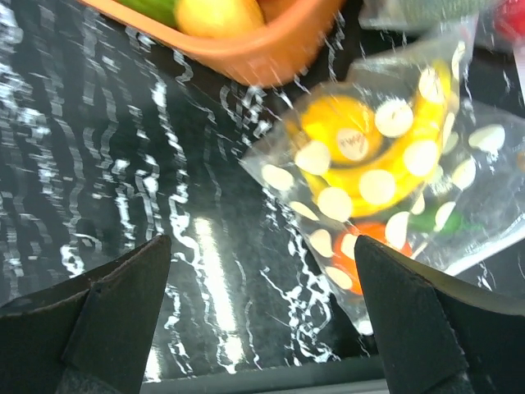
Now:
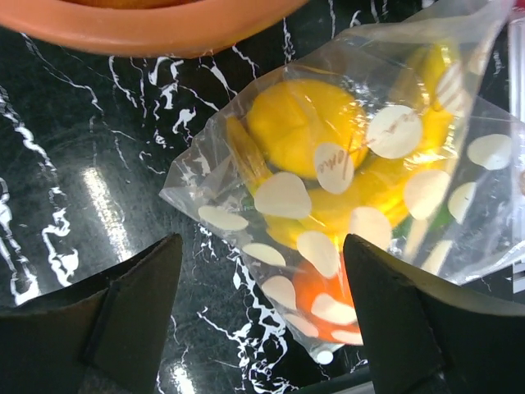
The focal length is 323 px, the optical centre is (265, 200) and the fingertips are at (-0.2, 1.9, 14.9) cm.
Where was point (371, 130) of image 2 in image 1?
[377, 118]
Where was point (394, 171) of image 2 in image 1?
[395, 144]
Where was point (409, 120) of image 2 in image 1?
[404, 109]
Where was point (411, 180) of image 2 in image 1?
[408, 148]
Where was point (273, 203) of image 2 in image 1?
[307, 162]
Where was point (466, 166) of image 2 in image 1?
[467, 149]
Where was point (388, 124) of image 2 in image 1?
[389, 114]
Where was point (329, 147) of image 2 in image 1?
[349, 131]
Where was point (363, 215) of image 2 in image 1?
[374, 175]
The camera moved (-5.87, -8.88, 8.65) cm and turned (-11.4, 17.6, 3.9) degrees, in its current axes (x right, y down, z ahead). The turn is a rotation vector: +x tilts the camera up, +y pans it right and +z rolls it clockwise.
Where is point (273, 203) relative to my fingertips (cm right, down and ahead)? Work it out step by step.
Same point in image 1: (307, 162)
Lens distortion: small
With the camera's turn undone = (307, 162) rotated by (11.4, -17.6, -3.9) degrees = (201, 94)
Disparity in y = 94 − 203 = -109 px
Pixels from centre = 94 − 200 = -106 px
Depth = (focal length × move down − pixels from centre × move ahead) / disparity = (323 × (-8.88) − (-106) × 8.65) / (-109) = (-2868.24 − (-916.9)) / (-109) = -1951.34 / (-109) = 17.9 cm
Right of the camera = (x − centre x) × depth / focal length = (273 − 265) × 17.9 / 323 = 0.4 cm
Down from the camera = (y − centre y) × depth / focal length = (203 − 200) × 17.9 / 323 = 0.2 cm
Offset = (right, down, depth) − fingertips = (0.4, 0.2, 17.9) − (-0.2, 1.9, 14.9) = (0.6, -1.7, 3.0) cm
Would the fingertips close on that exact spot? no
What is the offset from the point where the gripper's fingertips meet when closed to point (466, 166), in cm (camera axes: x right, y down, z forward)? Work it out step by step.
Same point in image 1: (467, 149)
Lens distortion: small
With the camera's turn undone = (467, 149) rotated by (11.4, -17.6, -3.9) degrees = (349, 81)
Disparity in x = 349 − 466 = -117 px
Pixels from centre = 349 − 265 = 84 px
Depth = (focal length × move right − pixels from centre × move ahead) / disparity = (323 × (-5.87) − 84 × 8.65) / (-117) = (-1896.01 − 726.6) / (-117) = -2622.61 / (-117) = 22.4 cm
Right of the camera ≈ 14.1 cm
Down from the camera ≈ -2.4 cm
Offset = (right, down, depth) − fingertips = (14.1, -2.4, 22.4) − (-0.2, 1.9, 14.9) = (14.3, -4.3, 7.5) cm
Would the fingertips close on that exact spot? no
